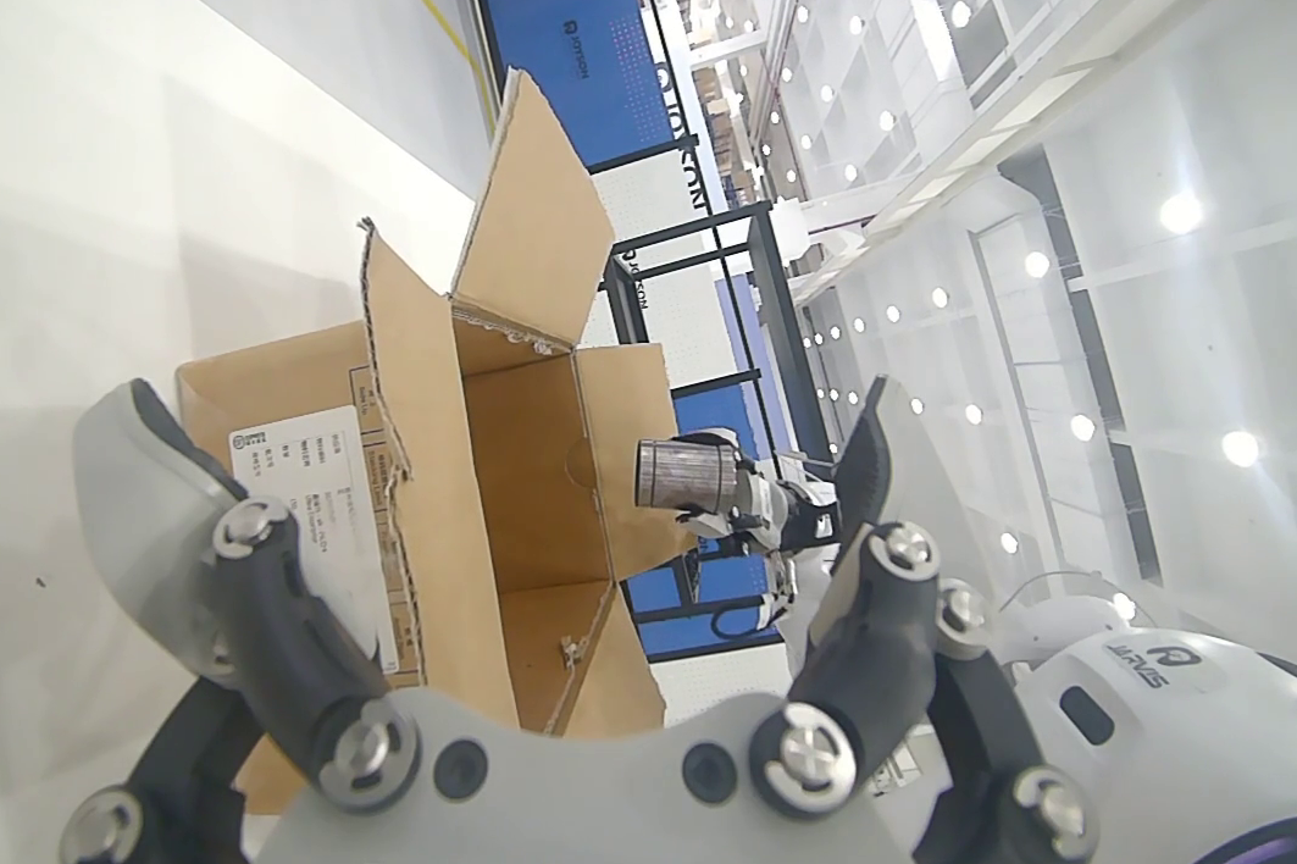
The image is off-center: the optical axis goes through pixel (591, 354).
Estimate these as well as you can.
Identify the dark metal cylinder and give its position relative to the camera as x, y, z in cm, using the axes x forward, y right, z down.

43.9, 6.5, 8.8

